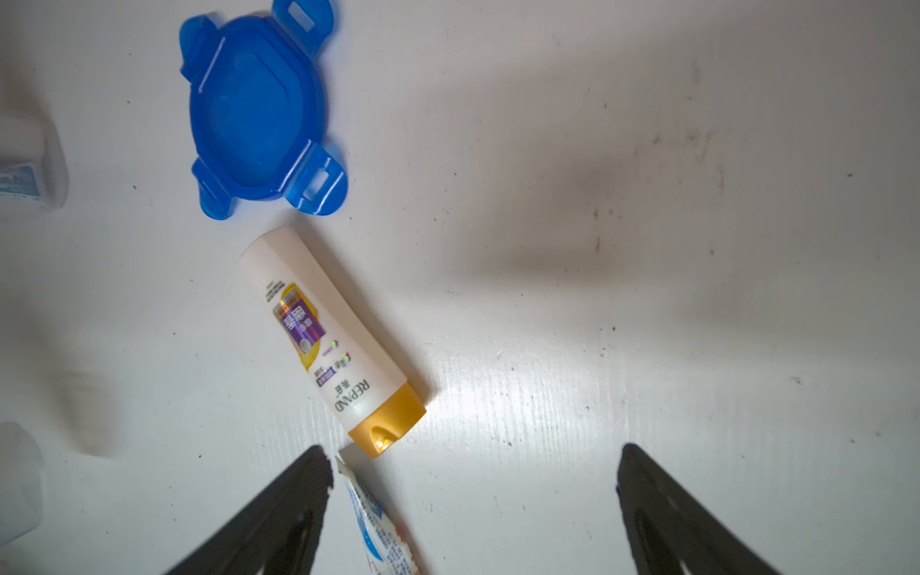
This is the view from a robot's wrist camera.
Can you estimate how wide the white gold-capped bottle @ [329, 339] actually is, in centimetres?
3.5 centimetres
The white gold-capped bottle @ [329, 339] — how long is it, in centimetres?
11.9 centimetres
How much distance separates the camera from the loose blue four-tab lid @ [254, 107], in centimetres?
17.3 centimetres
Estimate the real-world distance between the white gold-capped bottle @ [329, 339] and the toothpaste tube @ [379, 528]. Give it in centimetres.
11.0 centimetres
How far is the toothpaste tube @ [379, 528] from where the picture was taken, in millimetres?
186 millimetres
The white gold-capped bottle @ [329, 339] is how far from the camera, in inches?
6.4 inches
